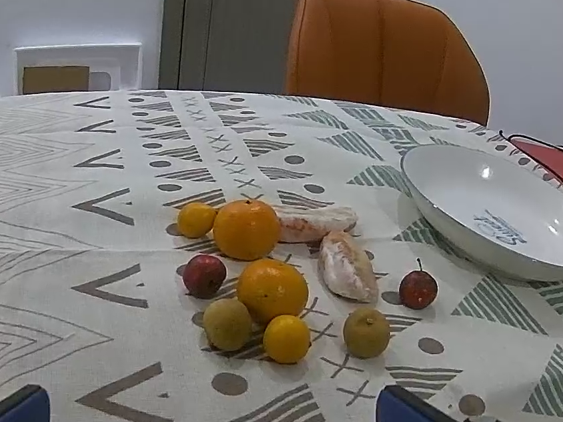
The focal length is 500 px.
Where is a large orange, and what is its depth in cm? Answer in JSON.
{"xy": [272, 290], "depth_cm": 26.3}
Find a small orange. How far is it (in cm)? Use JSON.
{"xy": [197, 219], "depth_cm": 33.3}
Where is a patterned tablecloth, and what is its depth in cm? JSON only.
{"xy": [7, 253], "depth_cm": 30.3}
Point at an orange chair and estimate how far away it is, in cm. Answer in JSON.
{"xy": [384, 57], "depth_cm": 88.6}
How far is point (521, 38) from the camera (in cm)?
107.0
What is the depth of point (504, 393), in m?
0.245
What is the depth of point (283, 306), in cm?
26.3
